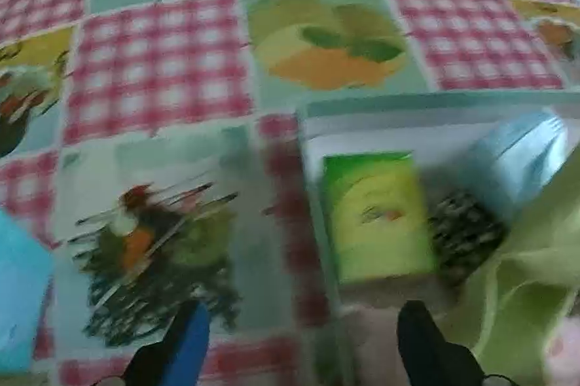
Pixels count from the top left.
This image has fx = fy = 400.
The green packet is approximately 4.6 centimetres in width.
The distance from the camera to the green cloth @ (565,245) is 13.5 centimetres.
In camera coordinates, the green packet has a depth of 18.3 centimetres.
